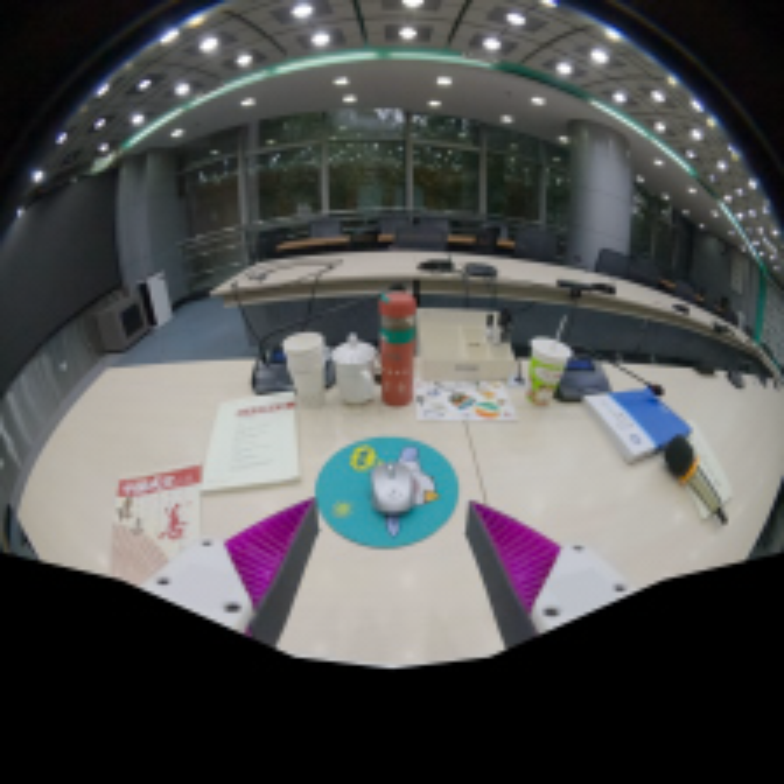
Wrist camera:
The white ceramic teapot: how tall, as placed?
Its top is 0.123 m up.
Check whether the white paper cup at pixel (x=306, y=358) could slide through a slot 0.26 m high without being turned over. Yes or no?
yes
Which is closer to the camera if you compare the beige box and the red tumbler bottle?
It looks like the red tumbler bottle is nearer.
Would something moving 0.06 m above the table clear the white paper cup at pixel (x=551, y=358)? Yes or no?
no
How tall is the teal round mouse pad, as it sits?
It's 0.033 m tall.
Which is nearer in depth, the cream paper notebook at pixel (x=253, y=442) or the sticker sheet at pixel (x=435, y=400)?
The cream paper notebook is in front.
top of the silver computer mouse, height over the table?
Its top is 0.033 m up.
